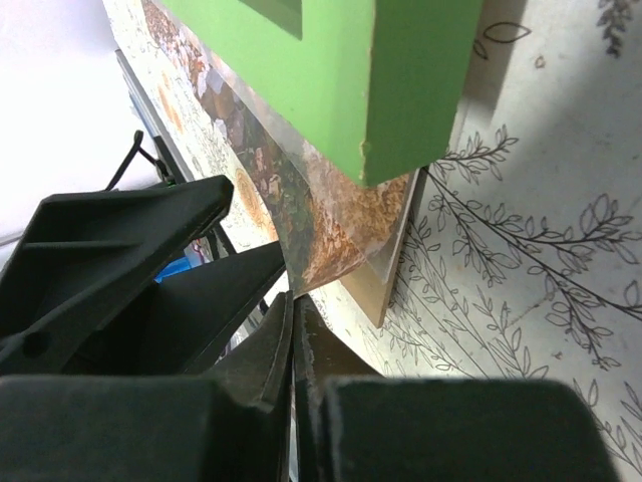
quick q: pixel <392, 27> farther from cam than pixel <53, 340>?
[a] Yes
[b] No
b
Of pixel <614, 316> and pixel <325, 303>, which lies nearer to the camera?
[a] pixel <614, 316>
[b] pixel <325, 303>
a
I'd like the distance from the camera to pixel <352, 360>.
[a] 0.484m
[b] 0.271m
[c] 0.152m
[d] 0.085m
d
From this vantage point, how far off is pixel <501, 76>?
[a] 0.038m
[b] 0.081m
b
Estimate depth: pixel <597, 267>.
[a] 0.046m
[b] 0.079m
b
